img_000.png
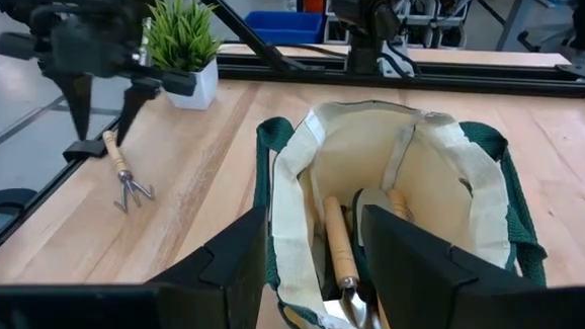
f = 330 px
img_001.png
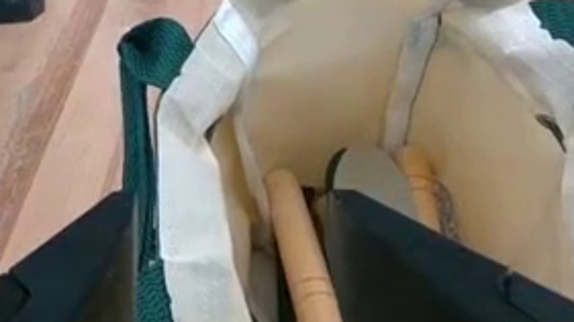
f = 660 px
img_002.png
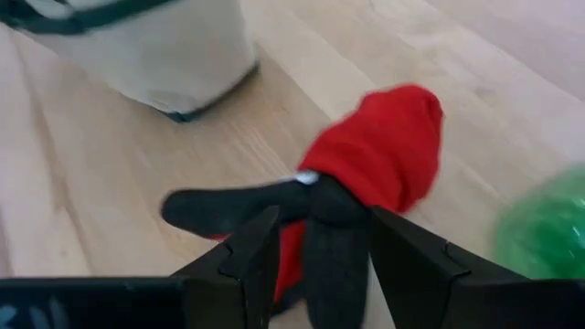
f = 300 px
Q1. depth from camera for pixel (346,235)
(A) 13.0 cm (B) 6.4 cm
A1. A

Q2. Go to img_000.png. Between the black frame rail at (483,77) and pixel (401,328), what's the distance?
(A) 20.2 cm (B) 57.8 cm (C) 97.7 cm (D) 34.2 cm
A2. B

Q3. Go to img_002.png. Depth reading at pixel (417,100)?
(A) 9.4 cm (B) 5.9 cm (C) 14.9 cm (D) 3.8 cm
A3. C

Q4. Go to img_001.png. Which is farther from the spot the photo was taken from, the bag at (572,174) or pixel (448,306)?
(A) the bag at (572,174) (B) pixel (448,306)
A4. A

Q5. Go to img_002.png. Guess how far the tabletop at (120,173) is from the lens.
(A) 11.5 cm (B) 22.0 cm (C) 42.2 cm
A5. B

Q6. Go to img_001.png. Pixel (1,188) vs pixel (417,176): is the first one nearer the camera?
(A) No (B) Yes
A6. A

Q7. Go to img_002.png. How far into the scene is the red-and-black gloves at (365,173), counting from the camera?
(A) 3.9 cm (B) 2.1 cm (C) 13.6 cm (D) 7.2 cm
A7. C

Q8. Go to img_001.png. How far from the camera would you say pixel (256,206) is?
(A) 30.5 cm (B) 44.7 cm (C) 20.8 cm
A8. A

